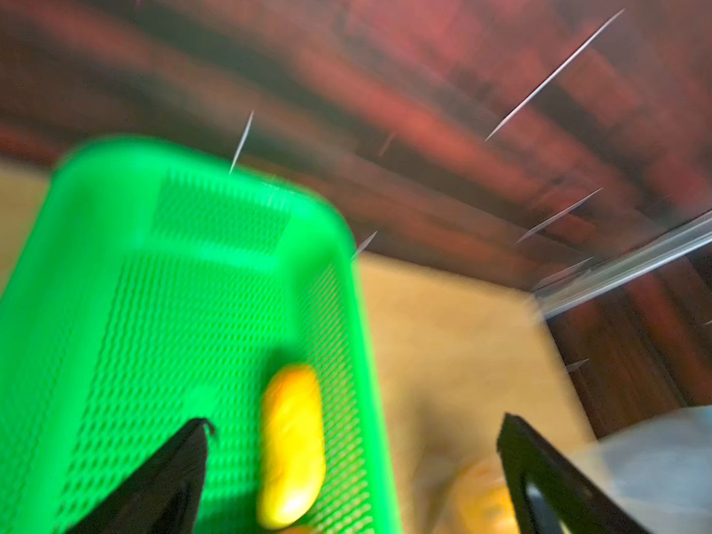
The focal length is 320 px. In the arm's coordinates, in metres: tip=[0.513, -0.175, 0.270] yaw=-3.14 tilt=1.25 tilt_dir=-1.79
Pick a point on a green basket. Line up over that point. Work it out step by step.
Green basket: at (184, 281)
Going straight down, the gripper lands at: (174, 504)
Gap right in the picture ~ -0.050 m, after correcting for the viewing angle (in raw pixels, the point is right of the landing spot)
Gap up in the picture ~ 0.171 m
Picture right, in the arm's axes = (cos(yaw), sin(yaw)) = (cos(-3.14), sin(-3.14)) = (-1.000, -0.002)
Picture up, in the arm's axes = (-sin(yaw), cos(yaw)) = (0.002, -1.000)
Move = gap right * picture right + gap up * picture up = -0.050 * (-1.000, -0.002) + 0.171 * (0.002, -1.000) = (0.050, -0.171) m
New position = tip + move = (0.513, -0.175) + (0.050, -0.171) = (0.563, -0.346) m
Distance to move = sqrt(0.050**2 + (-0.171)**2) = 0.178 m
Lined up already (within 0.02 m)? 0.178 >= 0.02, so no
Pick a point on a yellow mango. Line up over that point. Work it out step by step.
Yellow mango: at (290, 410)
Going straight down, the gripper lands at: (174, 504)
Gap right in the picture ~ 0.067 m
Gap up in the picture ~ 0.063 m
Picture right, in the arm's axes = (cos(yaw), sin(yaw)) = (cos(-3.14), sin(-3.14)) = (-1.000, -0.002)
Picture up, in the arm's axes = (-sin(yaw), cos(yaw)) = (0.002, -1.000)
Move = gap right * picture right + gap up * picture up = 0.067 * (-1.000, -0.002) + 0.063 * (0.002, -1.000) = (-0.067, -0.063) m
New position = tip + move = (0.513, -0.175) + (-0.067, -0.063) = (0.446, -0.238) m
Distance to move = sqrt((-0.067)**2 + (-0.063)**2) = 0.092 m
Lined up already (within 0.02 m)? 0.092 >= 0.02, so no
